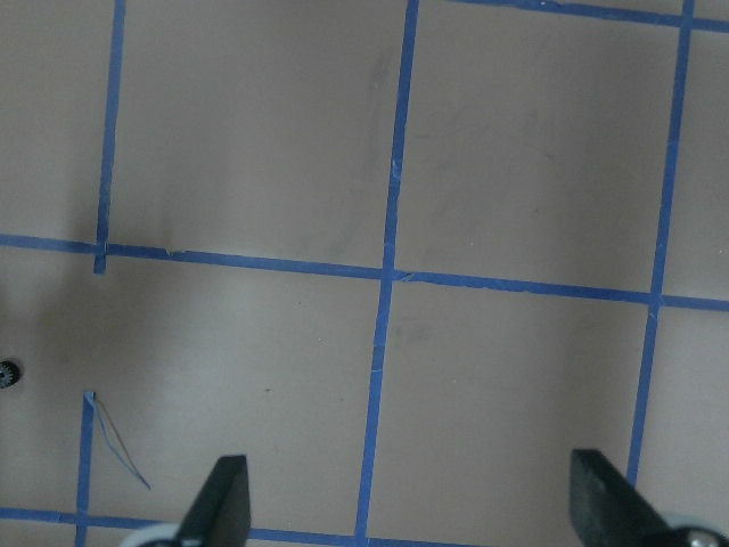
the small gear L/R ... left
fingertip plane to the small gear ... 28.3 cm
